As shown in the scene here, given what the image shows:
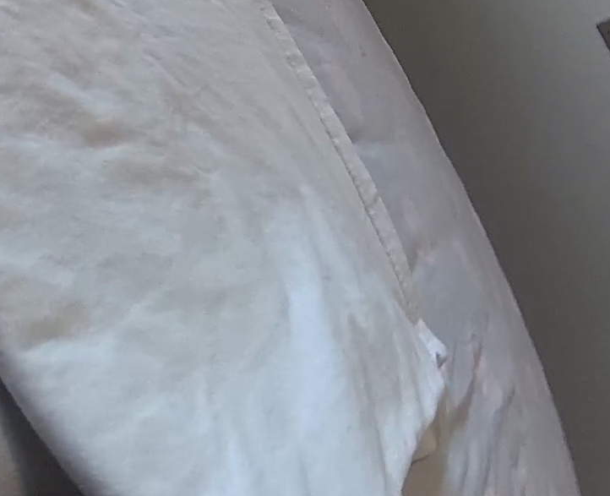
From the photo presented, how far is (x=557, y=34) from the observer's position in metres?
1.58

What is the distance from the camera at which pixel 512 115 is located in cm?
164.5

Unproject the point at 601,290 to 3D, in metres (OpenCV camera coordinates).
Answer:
(0.830, 0.081, 1.621)

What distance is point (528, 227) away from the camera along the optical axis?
5.471 feet

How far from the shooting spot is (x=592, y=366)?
164.3 cm

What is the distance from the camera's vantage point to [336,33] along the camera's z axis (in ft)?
1.62

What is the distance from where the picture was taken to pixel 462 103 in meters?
1.68

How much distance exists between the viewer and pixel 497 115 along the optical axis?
5.441ft

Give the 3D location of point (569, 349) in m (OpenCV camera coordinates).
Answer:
(0.755, 0.252, 1.662)

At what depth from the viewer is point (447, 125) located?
1701 millimetres

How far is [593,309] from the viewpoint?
163.1 cm
